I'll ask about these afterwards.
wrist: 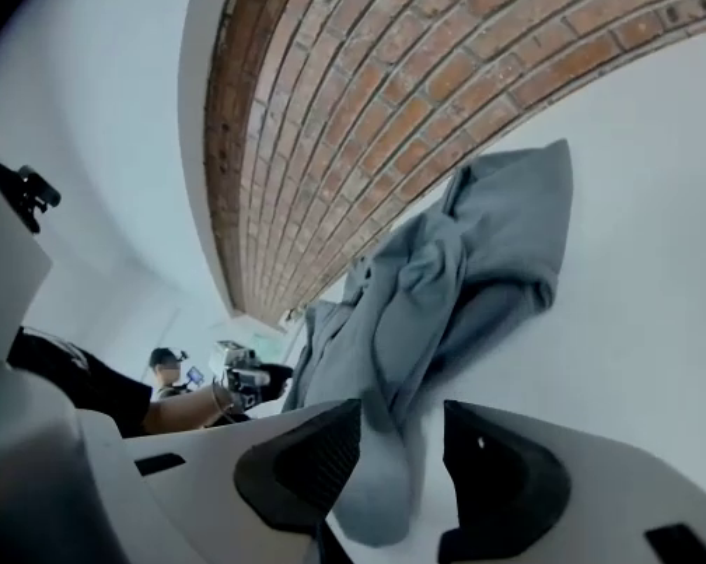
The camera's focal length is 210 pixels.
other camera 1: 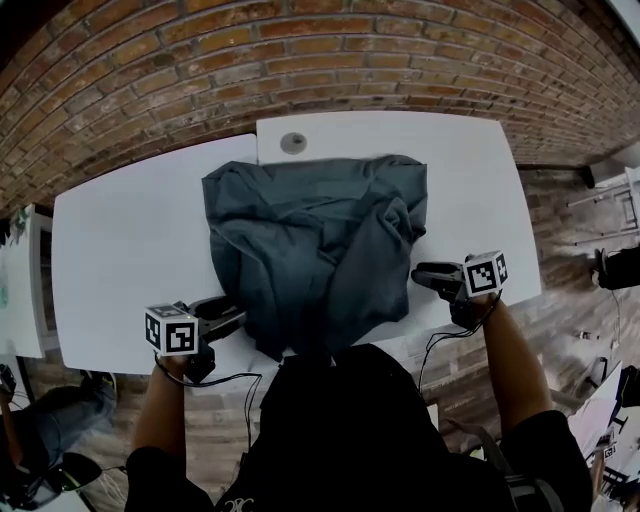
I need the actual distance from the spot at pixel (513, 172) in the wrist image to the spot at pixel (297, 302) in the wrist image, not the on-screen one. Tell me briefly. About 1525 millimeters, straight-line.
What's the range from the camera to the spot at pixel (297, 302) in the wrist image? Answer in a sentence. Its depth is about 1560 millimeters.
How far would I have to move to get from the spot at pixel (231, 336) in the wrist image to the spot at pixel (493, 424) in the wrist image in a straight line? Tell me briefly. About 3123 millimeters.
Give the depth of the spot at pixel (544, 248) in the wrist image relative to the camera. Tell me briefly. Approximately 104 millimeters.
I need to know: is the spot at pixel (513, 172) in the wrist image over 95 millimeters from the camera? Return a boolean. true
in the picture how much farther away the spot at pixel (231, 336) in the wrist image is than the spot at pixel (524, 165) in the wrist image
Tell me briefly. Roughly 2466 millimeters farther from the camera.
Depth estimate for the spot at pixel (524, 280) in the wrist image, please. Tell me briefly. Close to 103 millimeters.
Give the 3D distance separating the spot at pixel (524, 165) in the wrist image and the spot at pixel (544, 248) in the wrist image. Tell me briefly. Somewhere around 127 millimeters.
